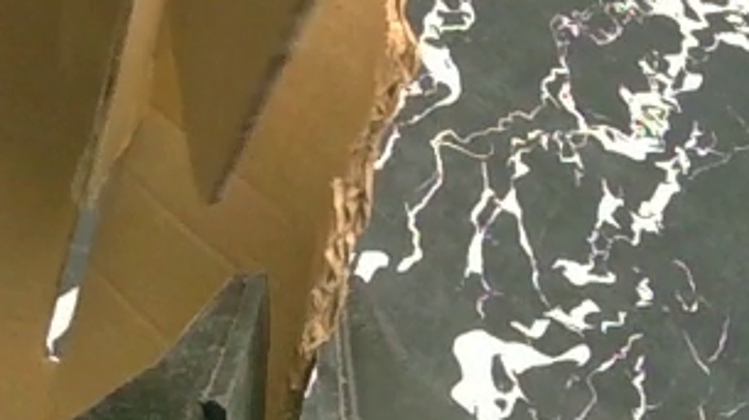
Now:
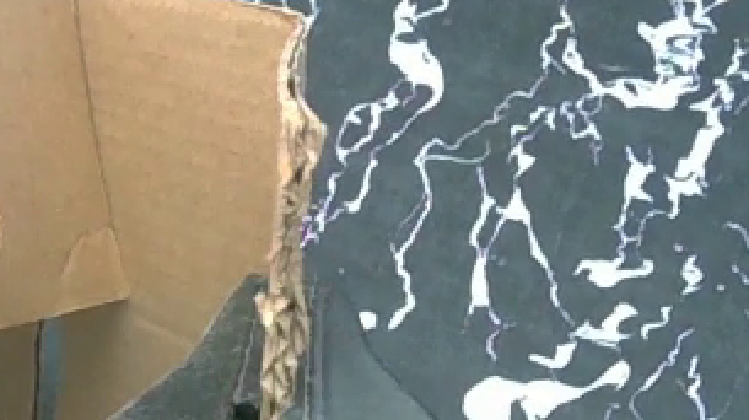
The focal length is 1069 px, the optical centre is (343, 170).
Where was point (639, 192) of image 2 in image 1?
[609, 218]
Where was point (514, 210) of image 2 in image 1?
[509, 204]
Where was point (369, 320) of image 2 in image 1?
[381, 259]
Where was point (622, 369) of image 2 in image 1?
[584, 351]
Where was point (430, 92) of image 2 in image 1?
[449, 91]
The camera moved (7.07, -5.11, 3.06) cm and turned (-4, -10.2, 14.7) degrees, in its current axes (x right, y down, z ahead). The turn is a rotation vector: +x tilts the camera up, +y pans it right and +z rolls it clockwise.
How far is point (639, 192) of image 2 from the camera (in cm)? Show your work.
In image 1: (609, 218)
Lens distortion: small
Corrected for the turn = (609, 218) rotated by (4, 10.2, -14.7) degrees = (815, 46)
Shift in x = 815 - 639 = 176 px
Pixels from centre = 815 - 343 = 472 px
Depth = (focal length * move right - pixels from centre * move ahead) / shift = (1069 * 7.07 - 472 * 3.06) / 176 = (7557.83 - 1444.32) / 176 = 6113.51 / 176 = 34.7 cm
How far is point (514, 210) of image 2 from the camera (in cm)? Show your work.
In image 1: (509, 204)
Lens distortion: small
Corrected for the turn = (509, 204) rotated by (4, 10.2, -14.7) degrees = (704, 59)
Shift in x = 704 - 514 = 190 px
Pixels from centre = 704 - 343 = 361 px
Depth = (focal length * move right - pixels from centre * move ahead) / shift = (1069 * 7.07 - 361 * 3.06) / 190 = (7557.83 - 1104.66) / 190 = 6453.17 / 190 = 34.0 cm
